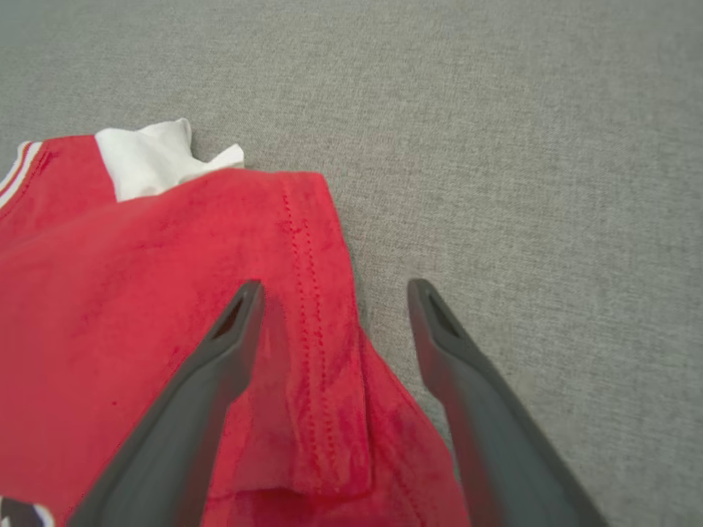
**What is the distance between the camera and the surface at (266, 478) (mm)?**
Approximately 106 millimetres.

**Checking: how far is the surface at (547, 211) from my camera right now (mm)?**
Approximately 144 millimetres.

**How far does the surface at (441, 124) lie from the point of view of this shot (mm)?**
Approximately 164 millimetres.

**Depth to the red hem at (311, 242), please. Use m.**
Approximately 0.126 metres.

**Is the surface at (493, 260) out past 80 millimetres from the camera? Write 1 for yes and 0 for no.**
1

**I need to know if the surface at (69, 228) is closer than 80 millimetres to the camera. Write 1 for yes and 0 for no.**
0

